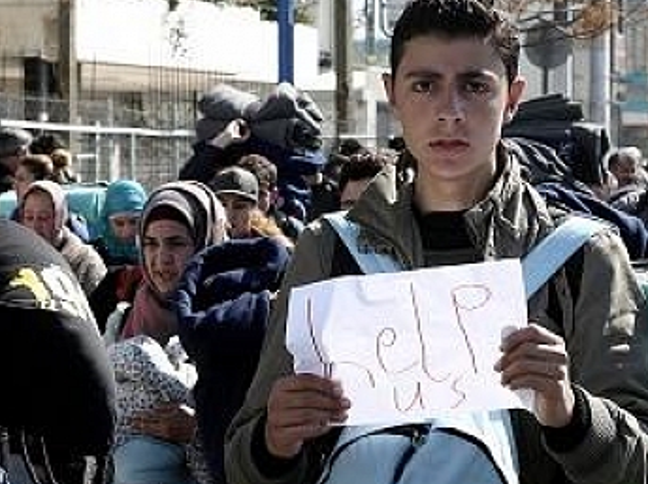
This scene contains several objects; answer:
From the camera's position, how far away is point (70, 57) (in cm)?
3661

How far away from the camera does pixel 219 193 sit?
28.5 ft

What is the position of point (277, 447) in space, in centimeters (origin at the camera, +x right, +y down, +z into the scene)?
(-7, 32, 386)

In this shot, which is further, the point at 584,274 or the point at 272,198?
the point at 272,198

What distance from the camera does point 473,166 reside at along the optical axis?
13.0ft

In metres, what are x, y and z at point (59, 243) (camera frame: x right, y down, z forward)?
(-1.14, 0.01, 10.65)

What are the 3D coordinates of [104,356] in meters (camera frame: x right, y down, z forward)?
(-0.40, 0.21, 4.42)

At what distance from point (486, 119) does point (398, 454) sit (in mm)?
562

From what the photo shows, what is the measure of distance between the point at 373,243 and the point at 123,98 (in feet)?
124

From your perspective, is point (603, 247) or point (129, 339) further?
point (129, 339)

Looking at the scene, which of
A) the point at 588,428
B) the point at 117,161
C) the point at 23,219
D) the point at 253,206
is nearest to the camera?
the point at 588,428

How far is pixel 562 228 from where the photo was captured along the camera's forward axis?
13.0 ft

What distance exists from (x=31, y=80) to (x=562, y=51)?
21.2 m

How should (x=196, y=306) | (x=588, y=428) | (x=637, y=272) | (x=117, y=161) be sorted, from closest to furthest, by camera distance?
(x=588, y=428), (x=637, y=272), (x=196, y=306), (x=117, y=161)

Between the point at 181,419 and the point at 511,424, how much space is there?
8.84 feet

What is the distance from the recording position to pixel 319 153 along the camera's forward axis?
475 inches

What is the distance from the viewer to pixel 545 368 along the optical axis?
12.1ft

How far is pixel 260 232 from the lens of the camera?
8.49 m

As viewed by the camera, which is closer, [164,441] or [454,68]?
[454,68]

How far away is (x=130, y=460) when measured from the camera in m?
6.49

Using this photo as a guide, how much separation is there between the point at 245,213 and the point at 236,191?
0.33ft

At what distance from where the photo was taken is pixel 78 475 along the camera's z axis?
181 inches

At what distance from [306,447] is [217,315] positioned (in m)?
2.07
